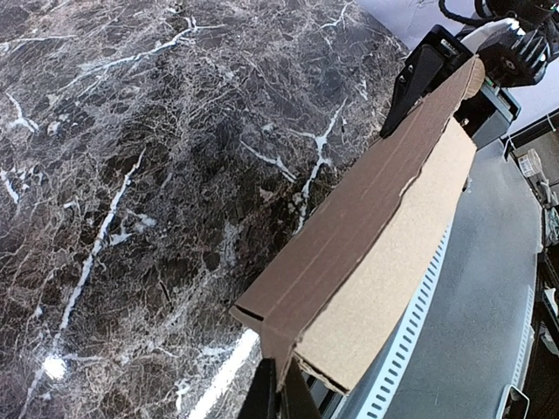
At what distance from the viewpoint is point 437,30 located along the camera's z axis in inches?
7.06

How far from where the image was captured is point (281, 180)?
1.005ft

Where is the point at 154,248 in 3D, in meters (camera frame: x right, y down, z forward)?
(-0.099, 0.031, 0.237)

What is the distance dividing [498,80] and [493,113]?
3.1 cm

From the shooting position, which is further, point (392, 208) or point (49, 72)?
point (49, 72)

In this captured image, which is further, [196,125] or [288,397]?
[196,125]

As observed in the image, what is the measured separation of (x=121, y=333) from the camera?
206 millimetres

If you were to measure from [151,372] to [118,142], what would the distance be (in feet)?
0.671

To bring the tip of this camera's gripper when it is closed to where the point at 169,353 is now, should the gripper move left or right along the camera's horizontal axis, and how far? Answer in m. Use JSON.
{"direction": "left", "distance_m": 0.086}

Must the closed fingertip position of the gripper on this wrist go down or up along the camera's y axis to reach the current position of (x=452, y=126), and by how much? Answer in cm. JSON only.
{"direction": "up", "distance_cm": 10.9}

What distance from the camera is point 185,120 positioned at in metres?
0.284

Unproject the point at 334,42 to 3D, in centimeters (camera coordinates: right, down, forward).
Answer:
(10.1, -27.4, 42.8)

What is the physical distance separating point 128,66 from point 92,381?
12.14 inches

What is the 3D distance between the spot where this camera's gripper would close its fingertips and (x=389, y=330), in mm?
59

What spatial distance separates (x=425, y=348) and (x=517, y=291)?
0.335m

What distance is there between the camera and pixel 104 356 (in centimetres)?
19.4

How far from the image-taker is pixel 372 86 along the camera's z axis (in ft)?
1.399

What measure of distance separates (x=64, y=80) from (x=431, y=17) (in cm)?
70.9

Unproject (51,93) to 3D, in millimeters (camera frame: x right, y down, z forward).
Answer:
(-225, -119, 232)

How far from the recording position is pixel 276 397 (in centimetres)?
7.3

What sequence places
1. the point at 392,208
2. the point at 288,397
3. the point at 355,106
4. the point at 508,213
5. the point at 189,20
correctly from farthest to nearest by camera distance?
1. the point at 508,213
2. the point at 355,106
3. the point at 189,20
4. the point at 392,208
5. the point at 288,397

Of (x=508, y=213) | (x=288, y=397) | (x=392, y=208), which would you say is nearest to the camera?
(x=288, y=397)

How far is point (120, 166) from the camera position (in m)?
0.245

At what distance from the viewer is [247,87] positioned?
0.327 m

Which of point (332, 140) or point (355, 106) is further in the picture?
point (355, 106)

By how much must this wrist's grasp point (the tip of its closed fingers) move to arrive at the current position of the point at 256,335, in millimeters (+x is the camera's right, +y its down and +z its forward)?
(-16, 56, 156)

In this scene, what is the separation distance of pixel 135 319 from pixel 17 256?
0.117 meters
